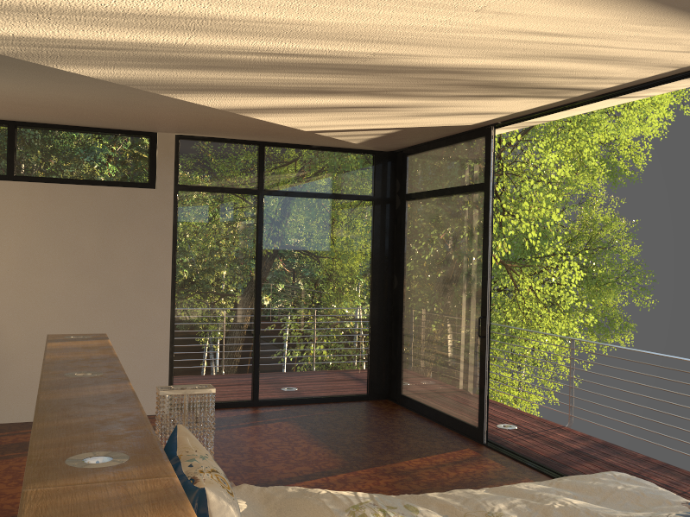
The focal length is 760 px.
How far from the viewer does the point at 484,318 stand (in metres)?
5.92

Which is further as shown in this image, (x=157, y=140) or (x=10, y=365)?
(x=157, y=140)

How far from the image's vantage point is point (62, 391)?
8.74ft

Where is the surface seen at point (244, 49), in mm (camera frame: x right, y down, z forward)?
(-303, -636, 2332)

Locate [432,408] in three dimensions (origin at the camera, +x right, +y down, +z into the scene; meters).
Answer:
(0.77, 1.33, 6.73)

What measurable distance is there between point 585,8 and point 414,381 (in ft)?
17.1

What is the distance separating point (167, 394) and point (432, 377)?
3.78 metres

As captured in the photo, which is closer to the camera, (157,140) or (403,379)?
(157,140)

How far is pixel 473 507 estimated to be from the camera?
2.60 metres

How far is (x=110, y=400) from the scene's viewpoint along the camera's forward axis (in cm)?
253

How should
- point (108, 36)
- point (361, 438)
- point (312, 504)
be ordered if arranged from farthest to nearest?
point (361, 438) > point (312, 504) > point (108, 36)

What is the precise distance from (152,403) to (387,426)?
207 cm

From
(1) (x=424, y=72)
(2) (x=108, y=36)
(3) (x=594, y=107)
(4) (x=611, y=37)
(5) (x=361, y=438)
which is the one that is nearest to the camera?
(2) (x=108, y=36)

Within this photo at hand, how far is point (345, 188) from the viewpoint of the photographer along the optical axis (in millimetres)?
7481

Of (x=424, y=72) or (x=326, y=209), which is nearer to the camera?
(x=424, y=72)

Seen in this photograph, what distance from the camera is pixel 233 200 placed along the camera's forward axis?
23.3 feet

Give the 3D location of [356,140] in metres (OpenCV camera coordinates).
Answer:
(0.09, -0.92, 5.94)

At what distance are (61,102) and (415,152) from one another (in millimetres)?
3952

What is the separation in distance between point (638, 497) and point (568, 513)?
407mm

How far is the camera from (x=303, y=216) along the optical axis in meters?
7.34

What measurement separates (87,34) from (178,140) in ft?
16.6

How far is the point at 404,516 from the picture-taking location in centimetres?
238

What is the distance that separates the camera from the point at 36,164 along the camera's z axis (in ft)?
21.4
